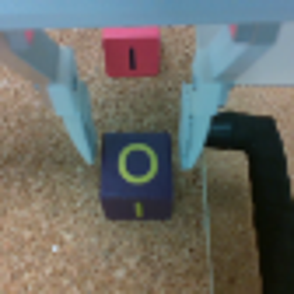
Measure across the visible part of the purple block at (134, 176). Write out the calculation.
Physical span ≈ 3.1 cm
Opposite edges: (103, 176), (169, 176)
Span in pixels = 169 - 103 = 66 px
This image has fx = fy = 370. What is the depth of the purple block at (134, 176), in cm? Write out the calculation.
Distance from the camera = focal length × physical span / span in pixels = 370 × 3.1 / 66 = 17.4 cm
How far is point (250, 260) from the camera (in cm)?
40.3
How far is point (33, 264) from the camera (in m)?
0.187
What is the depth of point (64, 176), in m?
0.210
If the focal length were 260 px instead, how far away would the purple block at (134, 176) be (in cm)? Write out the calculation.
Distance from the camera = focal length × physical span / span in pixels = 260 × 3.1 / 66 = 12.2 cm
